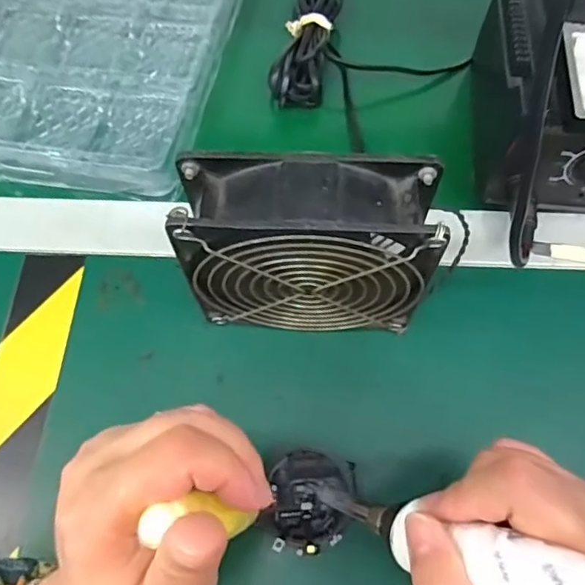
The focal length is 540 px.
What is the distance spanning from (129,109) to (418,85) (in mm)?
221

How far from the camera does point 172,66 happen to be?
400 millimetres

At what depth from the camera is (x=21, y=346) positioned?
0.329m

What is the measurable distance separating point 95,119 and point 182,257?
0.639 feet

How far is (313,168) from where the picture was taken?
0.766 feet

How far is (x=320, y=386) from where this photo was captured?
0.346 metres

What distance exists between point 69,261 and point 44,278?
0.018m

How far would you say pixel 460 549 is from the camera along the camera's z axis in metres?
0.187

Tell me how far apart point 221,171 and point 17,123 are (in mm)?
231

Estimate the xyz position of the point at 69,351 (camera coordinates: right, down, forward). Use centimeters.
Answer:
(-13.3, 3.5, 32.9)

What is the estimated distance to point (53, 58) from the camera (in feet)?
1.377

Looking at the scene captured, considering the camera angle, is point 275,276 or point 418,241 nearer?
point 418,241

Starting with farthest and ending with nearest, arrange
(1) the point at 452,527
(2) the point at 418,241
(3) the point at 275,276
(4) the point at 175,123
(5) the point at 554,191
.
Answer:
(4) the point at 175,123, (5) the point at 554,191, (3) the point at 275,276, (2) the point at 418,241, (1) the point at 452,527

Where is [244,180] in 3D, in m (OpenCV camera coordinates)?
(-0.021, -0.050, 0.241)

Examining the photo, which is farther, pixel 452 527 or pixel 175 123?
pixel 175 123

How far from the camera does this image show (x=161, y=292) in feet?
1.148

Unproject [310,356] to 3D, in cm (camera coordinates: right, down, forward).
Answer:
(1.2, 4.1, 35.1)

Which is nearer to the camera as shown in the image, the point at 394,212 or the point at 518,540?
the point at 518,540

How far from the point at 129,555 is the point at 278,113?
34.4 centimetres

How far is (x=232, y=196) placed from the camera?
0.244 metres

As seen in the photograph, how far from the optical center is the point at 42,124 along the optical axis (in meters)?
0.391

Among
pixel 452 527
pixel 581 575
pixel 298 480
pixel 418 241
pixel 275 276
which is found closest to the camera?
pixel 581 575

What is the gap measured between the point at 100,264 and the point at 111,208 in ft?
0.131
